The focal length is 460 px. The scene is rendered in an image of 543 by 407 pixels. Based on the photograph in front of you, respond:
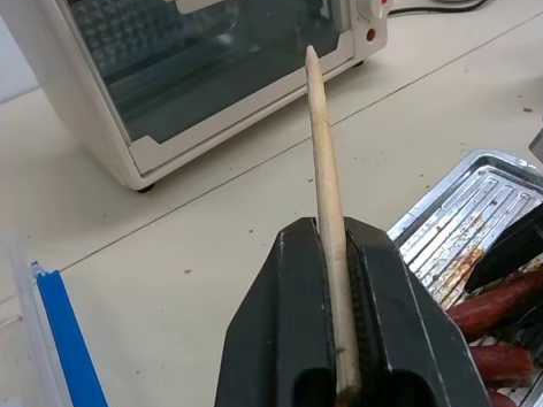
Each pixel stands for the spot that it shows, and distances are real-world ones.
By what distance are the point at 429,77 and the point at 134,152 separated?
31.3 cm

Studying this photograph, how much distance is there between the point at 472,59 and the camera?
1.585ft

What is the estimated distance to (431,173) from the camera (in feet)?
1.187

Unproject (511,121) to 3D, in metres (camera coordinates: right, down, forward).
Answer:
(0.213, -0.073, 0.390)

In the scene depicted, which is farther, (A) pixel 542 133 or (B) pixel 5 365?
(B) pixel 5 365

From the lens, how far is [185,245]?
368mm

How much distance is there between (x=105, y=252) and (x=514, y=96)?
1.304 feet

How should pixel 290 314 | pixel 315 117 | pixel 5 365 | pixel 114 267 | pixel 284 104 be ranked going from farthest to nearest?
pixel 284 104
pixel 114 267
pixel 5 365
pixel 315 117
pixel 290 314

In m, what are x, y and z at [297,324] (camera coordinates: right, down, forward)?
(0.004, 0.017, 0.063)

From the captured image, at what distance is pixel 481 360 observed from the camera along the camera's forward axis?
0.733 feet

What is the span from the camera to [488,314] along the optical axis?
0.242m

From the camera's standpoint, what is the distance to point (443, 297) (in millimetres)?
267

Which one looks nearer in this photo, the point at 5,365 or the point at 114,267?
the point at 5,365

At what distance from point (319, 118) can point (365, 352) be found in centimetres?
8.0

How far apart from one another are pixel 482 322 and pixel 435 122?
226mm

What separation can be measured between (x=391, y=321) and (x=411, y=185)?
0.309 m

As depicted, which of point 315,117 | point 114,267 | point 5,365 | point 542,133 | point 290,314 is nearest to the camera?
point 290,314

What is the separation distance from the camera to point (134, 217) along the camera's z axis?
401 millimetres

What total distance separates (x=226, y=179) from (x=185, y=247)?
0.260 feet

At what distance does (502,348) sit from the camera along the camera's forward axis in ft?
0.752

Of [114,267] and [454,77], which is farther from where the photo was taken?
[454,77]

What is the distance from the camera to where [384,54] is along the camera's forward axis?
20.73 inches

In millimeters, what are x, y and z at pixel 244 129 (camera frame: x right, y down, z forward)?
(-28, -75, 462)
